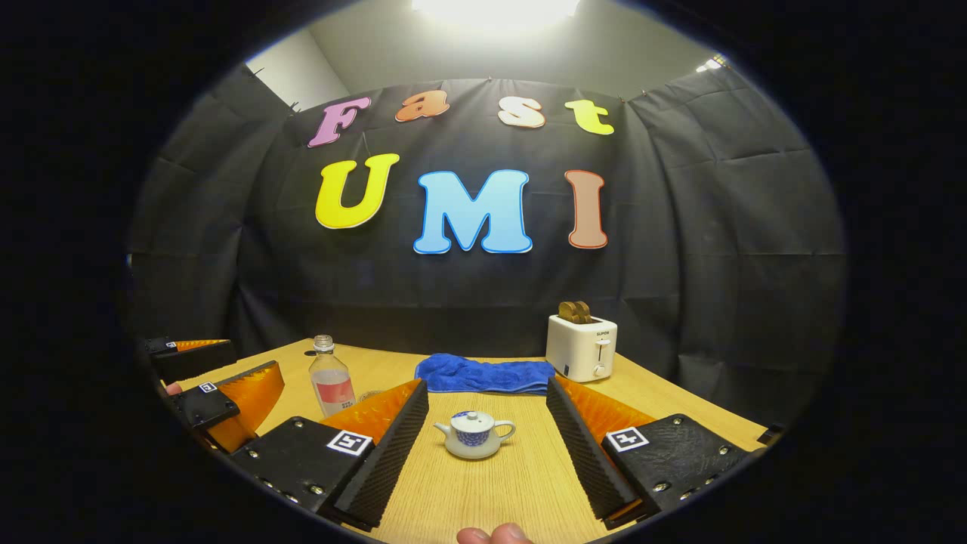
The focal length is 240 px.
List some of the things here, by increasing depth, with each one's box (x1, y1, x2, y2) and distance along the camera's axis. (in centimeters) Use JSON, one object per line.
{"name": "clear plastic bottle", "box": [309, 335, 355, 417], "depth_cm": 24.2}
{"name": "blue and white teapot", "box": [434, 411, 516, 459], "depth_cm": 24.5}
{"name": "white toaster", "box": [545, 315, 617, 382], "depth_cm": 49.4}
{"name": "blue towel", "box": [415, 354, 555, 395], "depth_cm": 54.1}
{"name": "yellow letter U", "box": [315, 153, 400, 229], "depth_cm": 68.3}
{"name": "blue letter M", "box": [413, 170, 533, 254], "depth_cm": 71.7}
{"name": "brown letter I", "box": [564, 170, 607, 249], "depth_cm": 72.7}
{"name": "orange letter a", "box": [395, 90, 450, 122], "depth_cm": 74.2}

